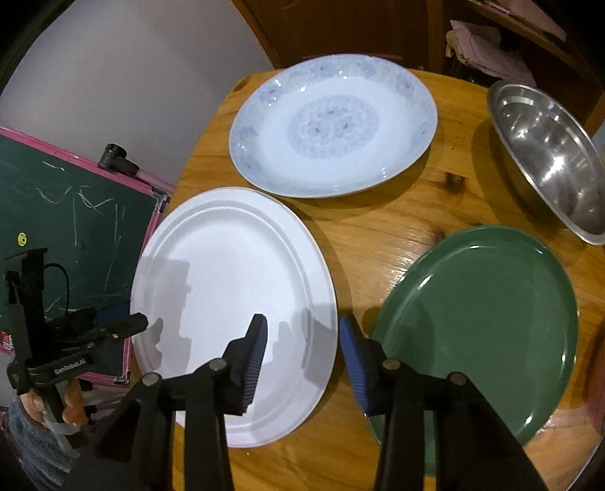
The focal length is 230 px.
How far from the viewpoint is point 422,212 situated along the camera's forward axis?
14.8 centimetres

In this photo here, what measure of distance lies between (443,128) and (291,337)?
21.7 centimetres

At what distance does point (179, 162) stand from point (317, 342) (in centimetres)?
91.3

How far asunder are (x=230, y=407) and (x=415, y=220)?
0.156 meters

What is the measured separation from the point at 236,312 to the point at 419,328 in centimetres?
13.8

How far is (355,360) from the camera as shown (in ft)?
0.278

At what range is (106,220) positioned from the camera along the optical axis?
360 millimetres

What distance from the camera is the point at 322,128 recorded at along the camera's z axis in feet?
0.598

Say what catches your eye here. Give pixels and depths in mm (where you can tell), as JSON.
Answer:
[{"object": "steel bowl", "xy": [552, 159]}, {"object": "green plate", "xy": [480, 325], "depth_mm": 113}]

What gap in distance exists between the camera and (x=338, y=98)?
0.184 meters

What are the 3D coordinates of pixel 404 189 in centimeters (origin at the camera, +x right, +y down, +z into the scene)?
(7.6, -5.3, 15.6)

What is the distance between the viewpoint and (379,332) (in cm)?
12.7

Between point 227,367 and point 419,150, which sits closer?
point 227,367

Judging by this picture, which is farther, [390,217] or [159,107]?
[159,107]

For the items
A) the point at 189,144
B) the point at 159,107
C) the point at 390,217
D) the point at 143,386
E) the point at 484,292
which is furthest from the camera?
the point at 189,144

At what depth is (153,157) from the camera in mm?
647

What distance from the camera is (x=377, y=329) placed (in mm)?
127

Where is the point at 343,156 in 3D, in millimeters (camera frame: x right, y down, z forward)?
(33, -83, 170)
